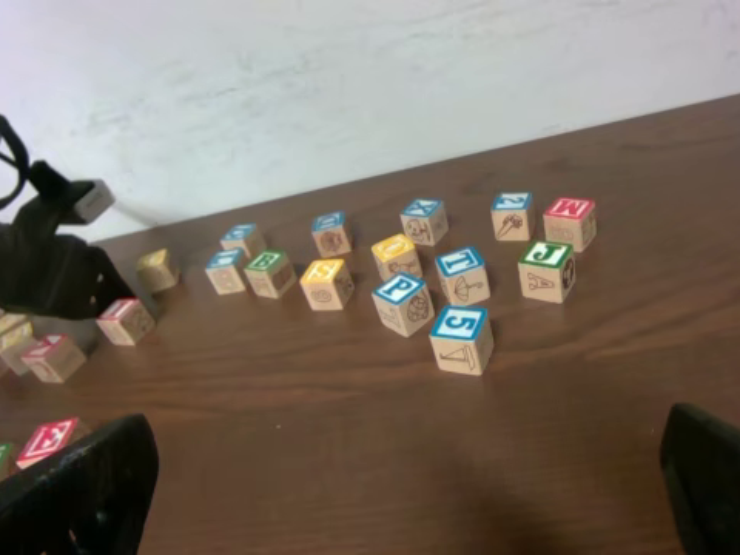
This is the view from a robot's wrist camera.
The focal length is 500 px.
Side offset from my fingertips to the red-rimmed cube at pixel (56, 433), in centimeters? Format: JSON Count left as positive. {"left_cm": 22.3}
I need the approach-axis distance from the fingertips to the red-rimmed cube at pixel (56, 433). Report lengths in centimeters. Format: JSON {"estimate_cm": 17.6}
How big is the sideways gap from the hand to the block at pixel (460, 332), and which way, in centimeters? Format: JSON Count left as positive. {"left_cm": -3.6}
How deep is the block at pixel (460, 332) relative to the fingertips, in the gripper's pointing direction, in centimeters? Format: JSON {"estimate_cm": 18.9}
